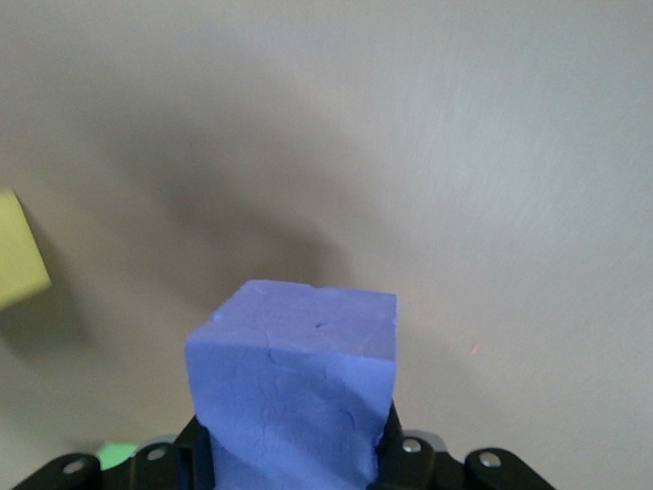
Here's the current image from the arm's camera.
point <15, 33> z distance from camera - 0.231 meters
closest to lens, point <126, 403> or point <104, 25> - point <104, 25>
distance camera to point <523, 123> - 0.219 meters
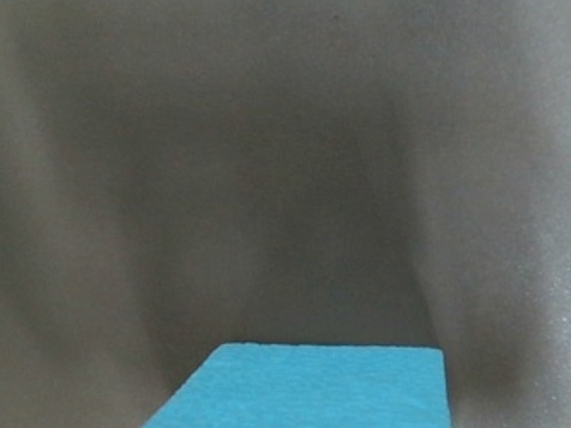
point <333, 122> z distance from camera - 0.166 meters
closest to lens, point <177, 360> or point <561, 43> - point <561, 43>
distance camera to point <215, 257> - 0.176 meters
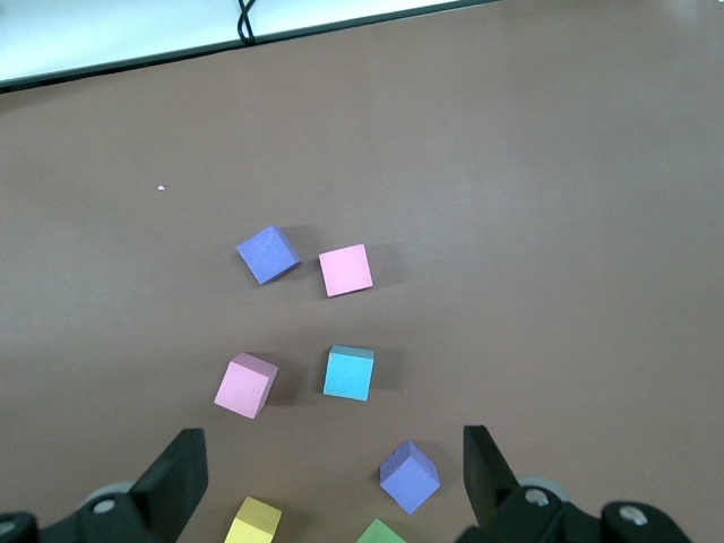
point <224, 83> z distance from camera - 0.651 meters
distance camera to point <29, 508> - 0.671 meters
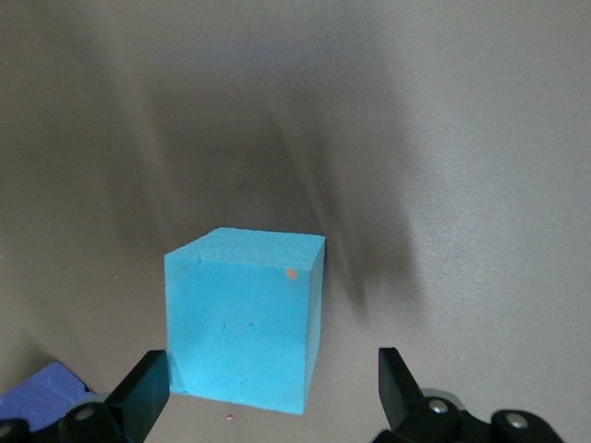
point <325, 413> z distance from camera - 0.202 meters
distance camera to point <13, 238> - 0.217 meters
